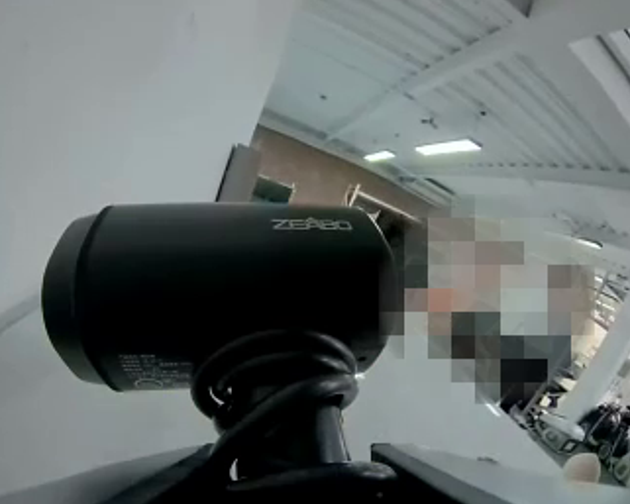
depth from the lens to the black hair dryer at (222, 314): 3.8 in
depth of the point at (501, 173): 143.7 in
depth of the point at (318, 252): 4.2 in
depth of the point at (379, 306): 4.2 in
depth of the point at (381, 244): 4.5 in
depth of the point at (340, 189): 192.3 in
